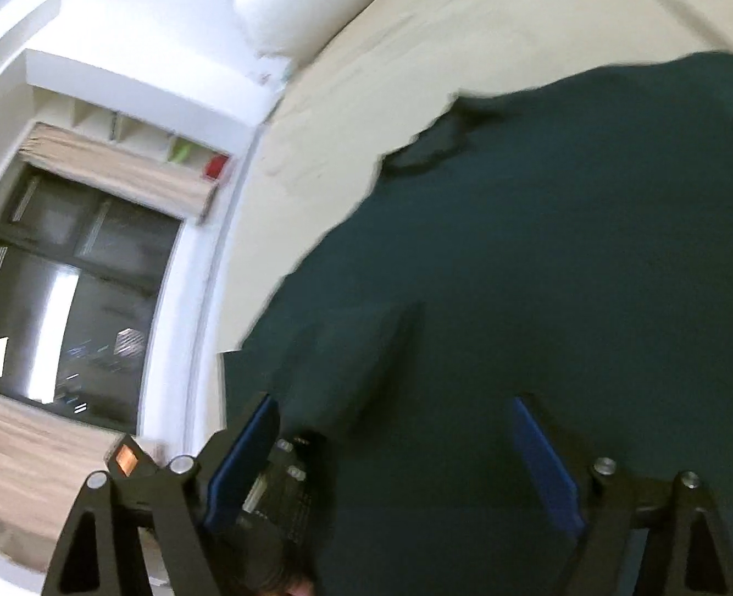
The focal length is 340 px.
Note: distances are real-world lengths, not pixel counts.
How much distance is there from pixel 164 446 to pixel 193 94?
1.899 meters

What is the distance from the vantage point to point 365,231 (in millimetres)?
258

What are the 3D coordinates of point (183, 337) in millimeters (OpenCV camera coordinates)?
(-1058, 223, 1744)

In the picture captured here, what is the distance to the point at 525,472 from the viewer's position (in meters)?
0.113

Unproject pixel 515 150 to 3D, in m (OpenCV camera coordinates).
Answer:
(0.080, -0.082, 0.161)

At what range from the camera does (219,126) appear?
1556 millimetres

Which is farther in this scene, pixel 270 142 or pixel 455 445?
pixel 270 142

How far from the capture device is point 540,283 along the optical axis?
5.21 inches

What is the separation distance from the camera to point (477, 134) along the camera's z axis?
18.9 centimetres

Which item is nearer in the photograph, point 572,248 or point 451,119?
point 572,248

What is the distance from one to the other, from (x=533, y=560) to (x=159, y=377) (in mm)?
2124

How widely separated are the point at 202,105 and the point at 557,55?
70.95 inches

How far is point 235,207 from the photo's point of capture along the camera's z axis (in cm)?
139.4

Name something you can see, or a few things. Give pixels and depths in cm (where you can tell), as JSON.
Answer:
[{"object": "sweater", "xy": [610, 265], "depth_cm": 10.7}, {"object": "window", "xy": [61, 298]}]

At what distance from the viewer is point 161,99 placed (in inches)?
51.93

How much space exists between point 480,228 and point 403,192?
0.082m

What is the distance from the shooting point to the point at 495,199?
16.4 cm

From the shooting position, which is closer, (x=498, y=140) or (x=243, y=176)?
(x=498, y=140)
